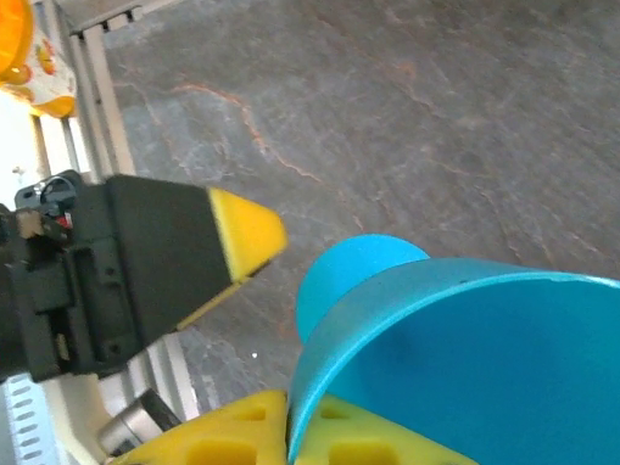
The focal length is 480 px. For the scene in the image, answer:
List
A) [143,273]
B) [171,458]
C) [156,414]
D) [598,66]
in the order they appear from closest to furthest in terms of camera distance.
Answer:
[171,458]
[143,273]
[156,414]
[598,66]

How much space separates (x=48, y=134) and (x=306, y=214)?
0.280 metres

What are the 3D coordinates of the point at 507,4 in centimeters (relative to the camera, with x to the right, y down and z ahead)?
(17.9, -20.8, 43.7)

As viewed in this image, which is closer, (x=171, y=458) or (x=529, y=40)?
(x=171, y=458)

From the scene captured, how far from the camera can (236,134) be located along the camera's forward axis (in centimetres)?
44.1

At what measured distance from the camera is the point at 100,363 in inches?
6.09

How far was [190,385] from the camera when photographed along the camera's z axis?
0.391m

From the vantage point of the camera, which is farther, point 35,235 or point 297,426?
point 35,235

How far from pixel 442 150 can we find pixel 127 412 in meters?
0.323

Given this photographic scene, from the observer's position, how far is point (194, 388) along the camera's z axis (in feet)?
1.280

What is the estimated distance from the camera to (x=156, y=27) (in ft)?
1.590

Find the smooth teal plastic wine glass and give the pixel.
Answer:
[484,362]

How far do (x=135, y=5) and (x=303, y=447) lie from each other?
56.6 centimetres

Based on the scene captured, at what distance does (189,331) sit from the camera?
1.318 feet

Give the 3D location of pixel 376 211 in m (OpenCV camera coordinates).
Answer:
(0.056, -0.018, 0.406)

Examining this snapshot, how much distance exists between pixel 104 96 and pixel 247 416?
0.473 meters

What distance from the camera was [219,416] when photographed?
78mm

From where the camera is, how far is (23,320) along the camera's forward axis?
0.155 m
